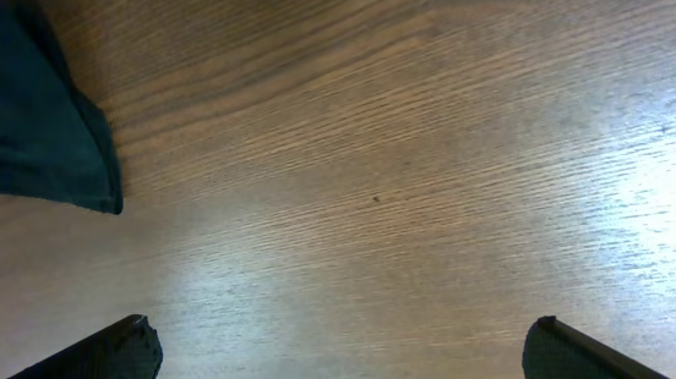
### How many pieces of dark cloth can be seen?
One

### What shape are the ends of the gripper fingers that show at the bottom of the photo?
Tapered, with blunt tips

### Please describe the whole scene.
The camera looks down at a brown wooden surface with visible grain and a bright patch of reflected light on the right. Something dark green that looks like fabric comes in at the upper left, and black gripper fingers show at the bottom corners. Most of the surface is bare.

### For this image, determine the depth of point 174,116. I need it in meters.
Somewhere near 0.220 metres.

